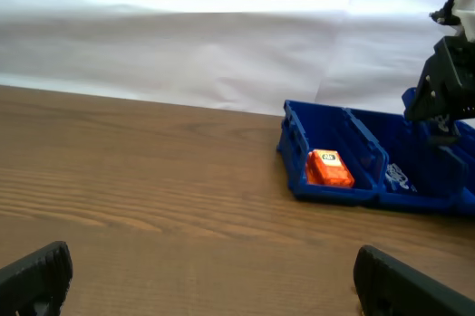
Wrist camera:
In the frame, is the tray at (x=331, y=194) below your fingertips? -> no
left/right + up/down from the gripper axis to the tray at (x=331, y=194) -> 142mm right and 137mm down
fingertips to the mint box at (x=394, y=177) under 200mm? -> no
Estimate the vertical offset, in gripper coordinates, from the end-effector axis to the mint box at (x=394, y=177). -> 147mm down
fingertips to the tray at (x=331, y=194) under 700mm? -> yes
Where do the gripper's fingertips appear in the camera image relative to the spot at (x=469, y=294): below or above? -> above
